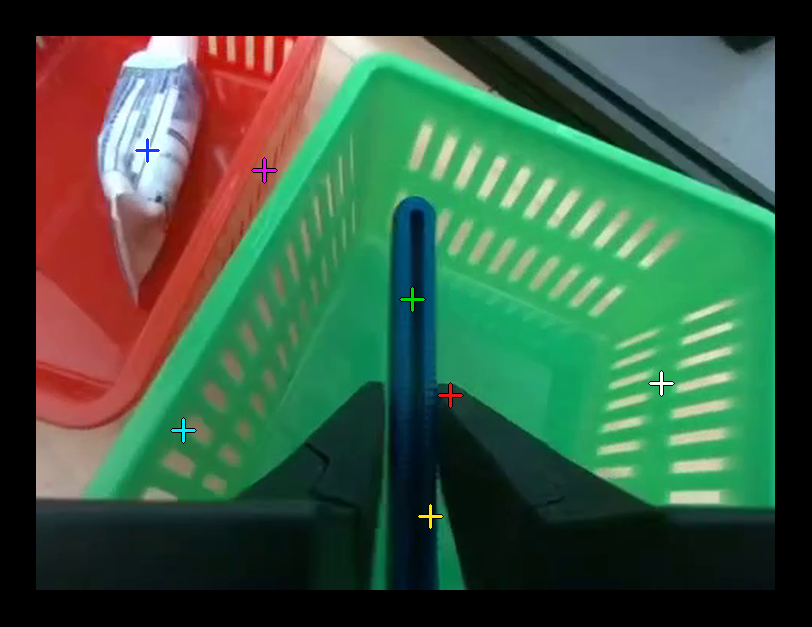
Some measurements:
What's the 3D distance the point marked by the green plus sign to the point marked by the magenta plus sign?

It comes to 6.5 centimetres.

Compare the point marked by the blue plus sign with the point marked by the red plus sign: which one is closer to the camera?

The point marked by the red plus sign, it seems.

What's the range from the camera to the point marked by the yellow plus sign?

Its depth is about 9.6 centimetres.

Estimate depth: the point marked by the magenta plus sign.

It's 14.2 centimetres away.

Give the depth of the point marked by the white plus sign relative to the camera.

About 13.2 centimetres.

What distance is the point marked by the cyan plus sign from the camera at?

The depth is 8.8 centimetres.

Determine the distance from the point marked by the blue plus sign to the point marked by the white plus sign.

My estimate is 15.2 centimetres.

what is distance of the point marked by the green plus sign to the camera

Roughly 10.9 centimetres.

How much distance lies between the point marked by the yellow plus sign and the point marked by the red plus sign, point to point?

~2.4 centimetres

